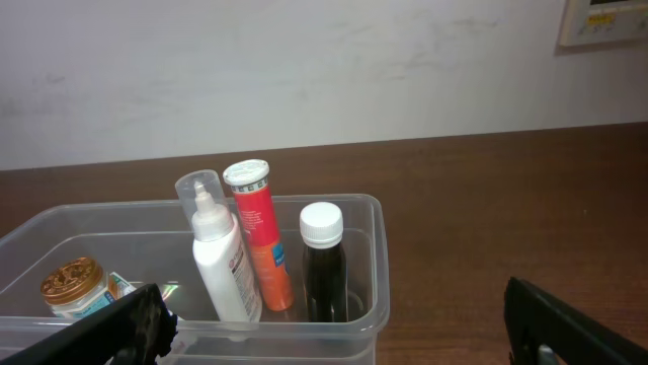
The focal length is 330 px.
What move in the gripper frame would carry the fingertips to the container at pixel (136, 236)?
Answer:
left: 18.2 cm, down: 11.1 cm and forward: 19.5 cm
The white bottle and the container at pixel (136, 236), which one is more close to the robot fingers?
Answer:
the white bottle
